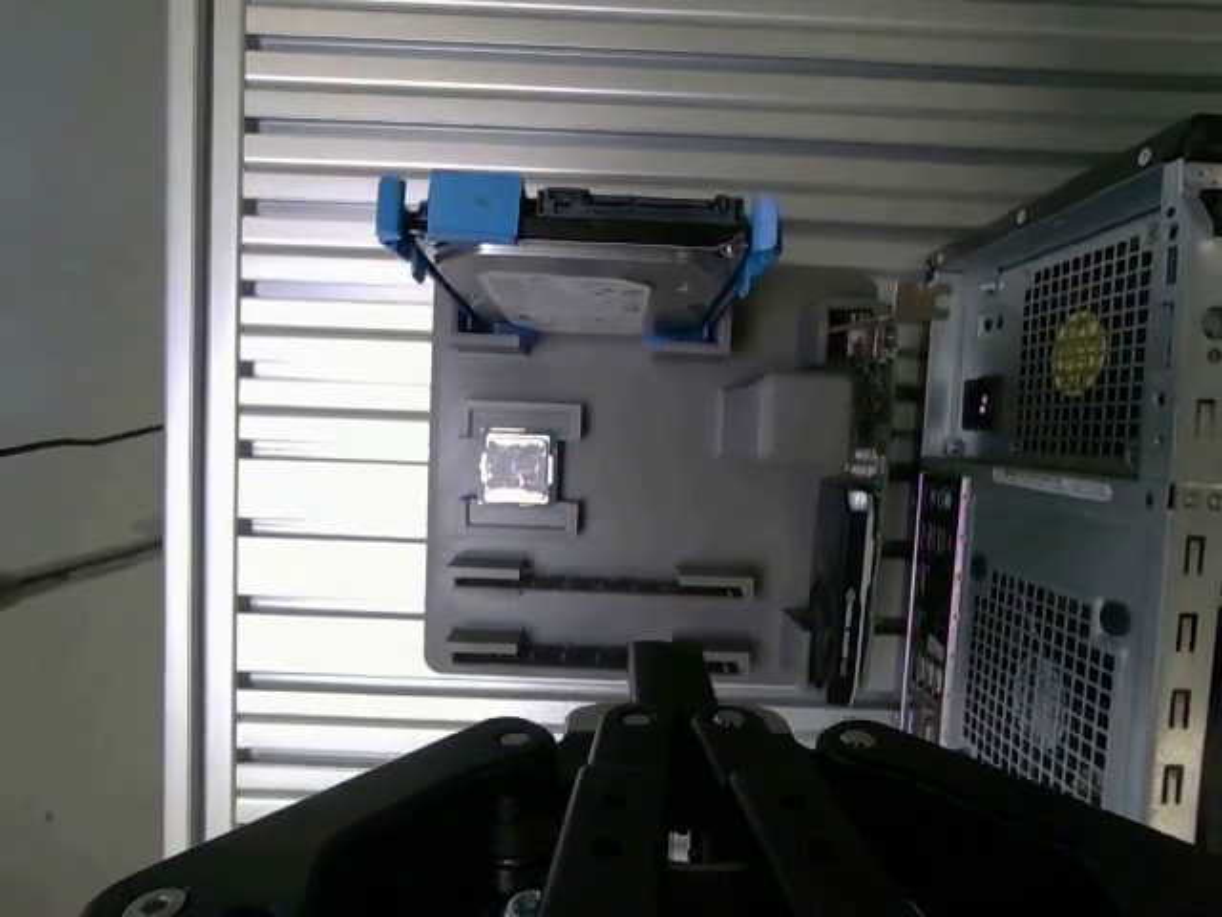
Q: How far away from the viewer does the square silver processor sit?
A: The depth is 14.0 inches.
Q: Before the grasp: does the square silver processor fit within a 0.6 inches grip aperture? Yes or no?
A: No.
